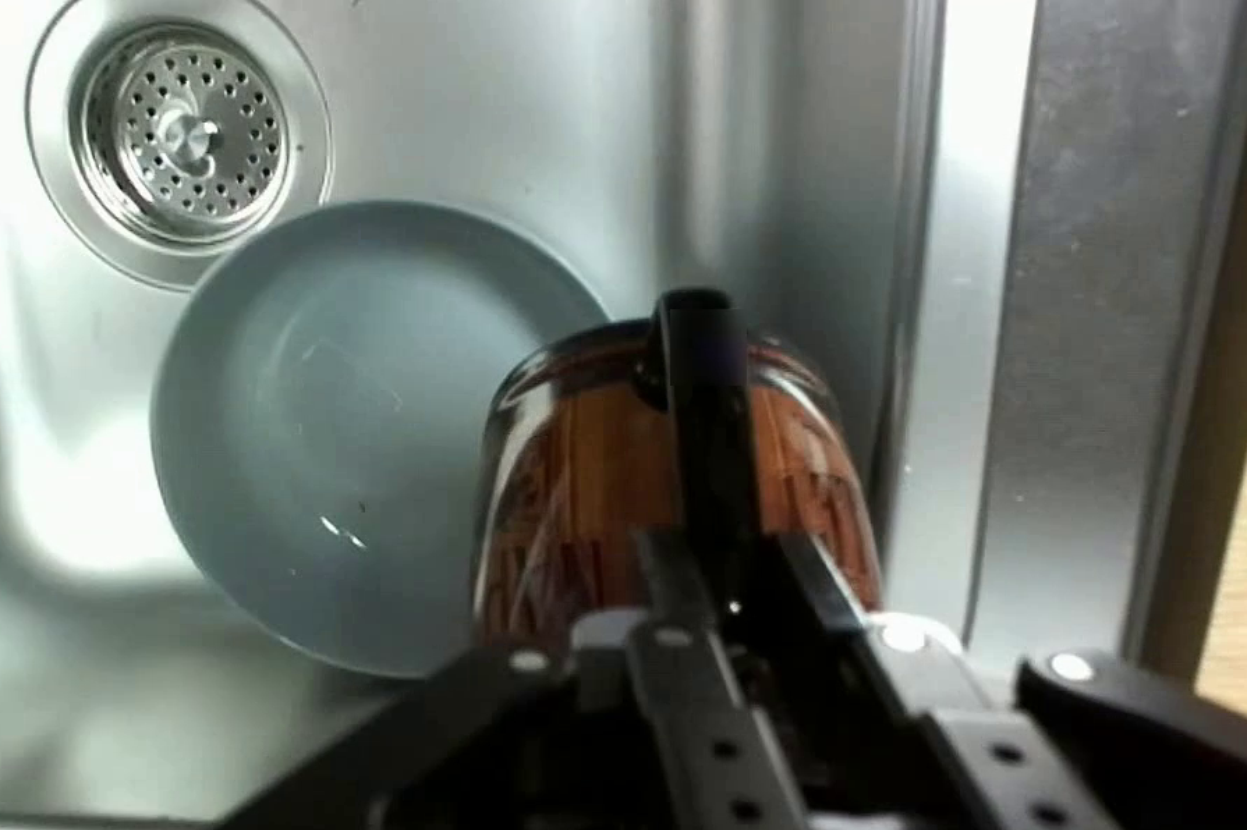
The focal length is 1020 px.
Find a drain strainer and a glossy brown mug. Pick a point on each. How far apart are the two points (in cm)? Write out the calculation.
Drain strainer: pixel (183, 130), depth ≈ 38.0 cm
Glossy brown mug: pixel (585, 471), depth ≈ 19.0 cm
Difference across the image ≈ 19.2 cm
Depth difference = 38.0 - 19.0 = 19.0 cm
Distance = sqrt(difference across the image^2 + depth difference^2) = sqrt(19.2^2 + 19.0^2) = 27.0 cm
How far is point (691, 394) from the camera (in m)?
0.17
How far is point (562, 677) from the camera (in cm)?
12.1
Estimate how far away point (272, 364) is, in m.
0.39
